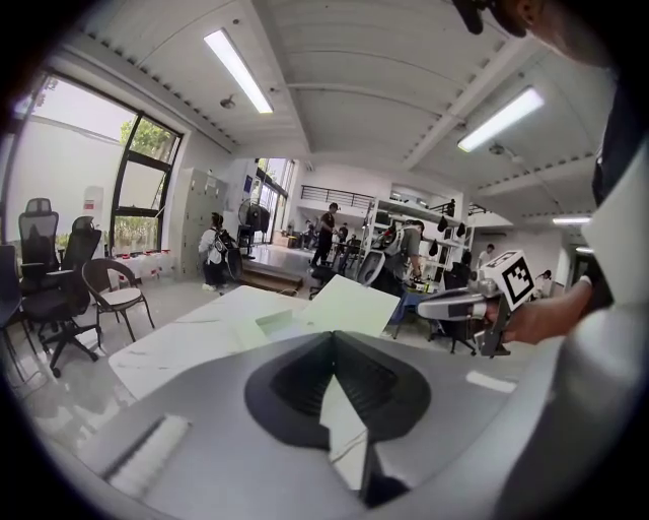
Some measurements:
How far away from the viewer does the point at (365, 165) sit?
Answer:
2.70m
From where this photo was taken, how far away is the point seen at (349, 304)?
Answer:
0.60m
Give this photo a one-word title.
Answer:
Workshop
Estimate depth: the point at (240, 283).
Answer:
2.54m
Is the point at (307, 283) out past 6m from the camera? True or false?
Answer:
false
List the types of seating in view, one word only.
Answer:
Chairs
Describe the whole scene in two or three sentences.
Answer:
A fisheye view from a gripper looks over a white table with pale green sheet-like pieces on it, in a bright room with a white ceiling and strip lights. Black chairs stand by the windows on the left, and several people and cluttered shelves are in the background. On the right, someone close to the camera has an arm near a device carrying a black and white square marker.
